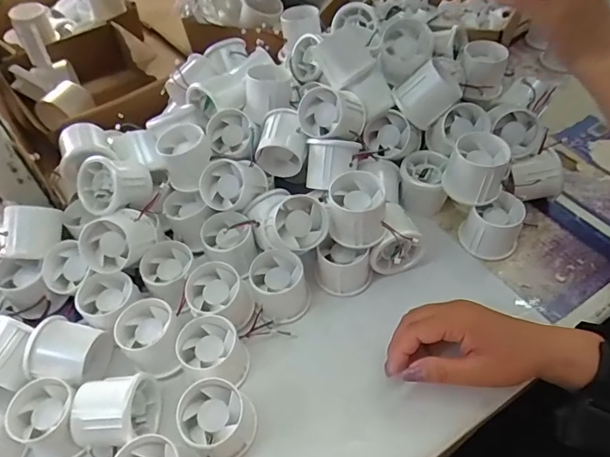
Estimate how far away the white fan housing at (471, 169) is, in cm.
46.9
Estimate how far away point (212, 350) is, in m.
0.40
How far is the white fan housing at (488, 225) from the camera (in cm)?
48.6
